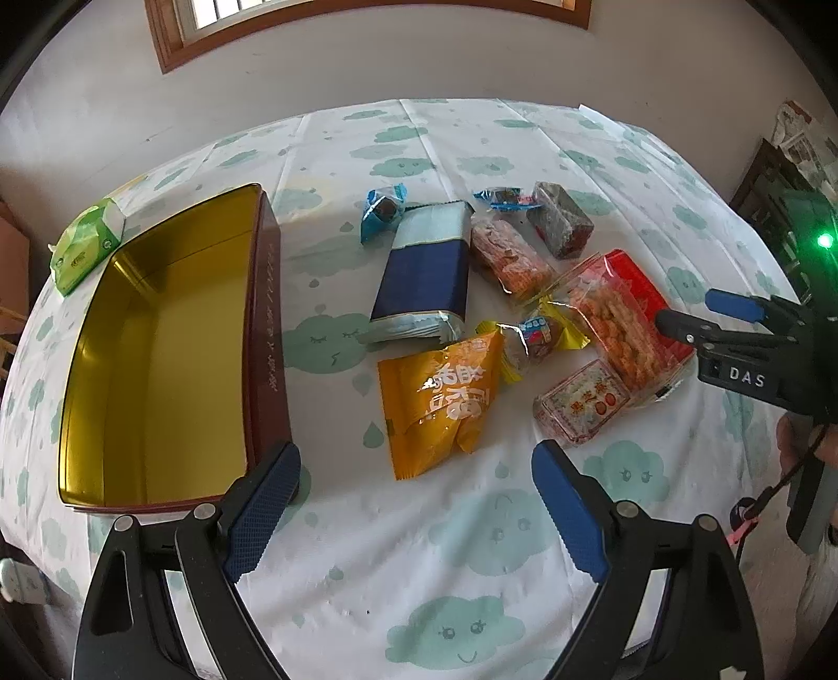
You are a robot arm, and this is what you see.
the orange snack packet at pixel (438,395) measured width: 6.0 cm.
